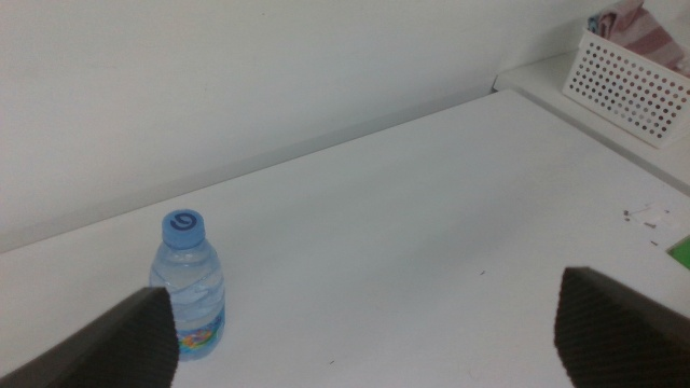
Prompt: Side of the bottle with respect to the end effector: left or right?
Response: left

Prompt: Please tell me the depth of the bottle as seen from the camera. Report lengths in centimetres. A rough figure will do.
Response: 40 centimeters

